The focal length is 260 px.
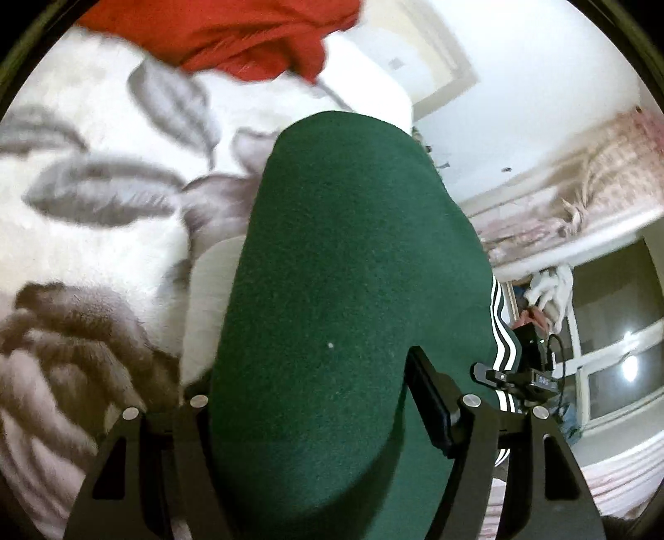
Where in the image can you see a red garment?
(233, 37)

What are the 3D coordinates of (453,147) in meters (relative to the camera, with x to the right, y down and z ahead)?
(0.660, -0.734, 1.127)

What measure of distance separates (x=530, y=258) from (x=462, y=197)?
0.698 meters

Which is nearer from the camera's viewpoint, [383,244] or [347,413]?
[347,413]

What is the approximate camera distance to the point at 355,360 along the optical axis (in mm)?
79

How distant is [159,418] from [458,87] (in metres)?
1.314

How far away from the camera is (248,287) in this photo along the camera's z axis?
0.085 meters

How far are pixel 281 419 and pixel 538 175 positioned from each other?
1.812m

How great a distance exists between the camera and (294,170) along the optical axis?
0.357 feet

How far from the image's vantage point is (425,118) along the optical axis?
993 mm

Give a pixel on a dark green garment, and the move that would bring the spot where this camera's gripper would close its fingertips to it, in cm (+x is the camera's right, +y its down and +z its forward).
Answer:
(353,270), offset (0.8, -3.9, -3.9)

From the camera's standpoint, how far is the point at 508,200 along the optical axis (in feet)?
3.917

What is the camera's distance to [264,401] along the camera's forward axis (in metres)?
0.066

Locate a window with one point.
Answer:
(613, 353)

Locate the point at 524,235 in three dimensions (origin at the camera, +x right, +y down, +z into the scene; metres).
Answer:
(0.983, -0.237, 1.010)

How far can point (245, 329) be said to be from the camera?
0.256 ft

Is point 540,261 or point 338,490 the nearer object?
point 338,490

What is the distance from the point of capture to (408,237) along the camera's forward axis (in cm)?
11.5

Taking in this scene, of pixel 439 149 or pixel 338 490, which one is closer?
pixel 338 490
